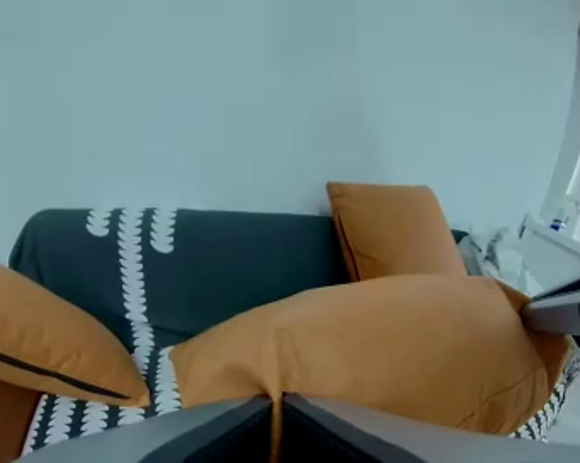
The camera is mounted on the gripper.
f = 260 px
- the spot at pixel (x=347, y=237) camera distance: 0.576 m.
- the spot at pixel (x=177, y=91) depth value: 0.478 m.
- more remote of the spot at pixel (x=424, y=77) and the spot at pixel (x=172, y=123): The spot at pixel (x=424, y=77).
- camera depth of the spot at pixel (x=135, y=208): 0.508 m.
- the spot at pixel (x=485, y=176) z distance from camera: 0.920 m.
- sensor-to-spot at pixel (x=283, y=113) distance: 0.573 m.
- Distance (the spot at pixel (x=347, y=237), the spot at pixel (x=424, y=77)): 0.549 m.
